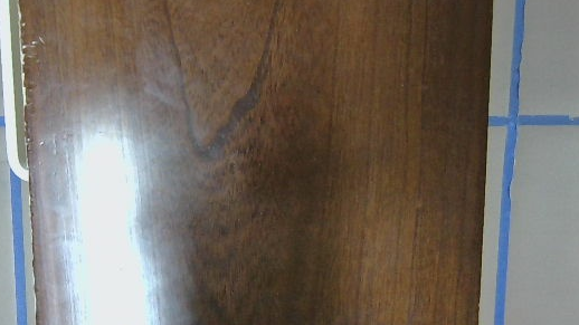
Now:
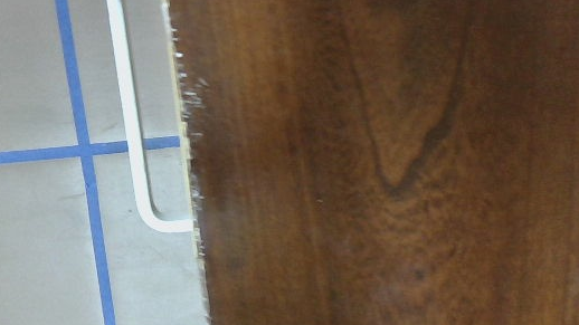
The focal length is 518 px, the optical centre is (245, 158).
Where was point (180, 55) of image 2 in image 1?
[23, 15]
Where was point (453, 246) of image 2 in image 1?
[256, 208]
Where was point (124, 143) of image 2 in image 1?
hidden
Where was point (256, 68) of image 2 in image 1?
[88, 32]
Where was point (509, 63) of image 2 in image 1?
[311, 48]
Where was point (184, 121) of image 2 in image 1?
[23, 72]
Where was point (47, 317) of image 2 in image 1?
out of view
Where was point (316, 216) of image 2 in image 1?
[134, 167]
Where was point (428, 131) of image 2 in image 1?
[237, 101]
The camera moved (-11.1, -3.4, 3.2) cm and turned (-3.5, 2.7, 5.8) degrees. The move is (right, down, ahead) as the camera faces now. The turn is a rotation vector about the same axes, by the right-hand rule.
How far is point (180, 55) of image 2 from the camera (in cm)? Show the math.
In image 1: (23, 15)
Lens distortion: small
Without the rotation = (23, 15) rotated by (3.5, -2.7, -5.8) degrees = (-26, 2)
Parallax in x = -26 - 180 = -206 px
Pixels from centre = -26 - 245 = -271 px
Depth = (focal length * move right - pixels from centre * move ahead) / parallax = (518 * (-11.1) - (-271) * 3.2) / (-206) = (-5749.8 - (-867.2)) / (-206) = -4882.6 / (-206) = 23.7 cm
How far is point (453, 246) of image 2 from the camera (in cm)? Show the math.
In image 1: (256, 208)
Lens distortion: small
Without the rotation = (256, 208) rotated by (3.5, -2.7, -5.8) degrees = (235, 176)
Parallax in x = 235 - 453 = -218 px
Pixels from centre = 235 - 245 = -10 px
Depth = (focal length * move right - pixels from centre * move ahead) / parallax = (518 * (-11.1) - (-10) * 3.2) / (-218) = (-5749.8 - (-32)) / (-218) = -5717.8 / (-218) = 26.2 cm
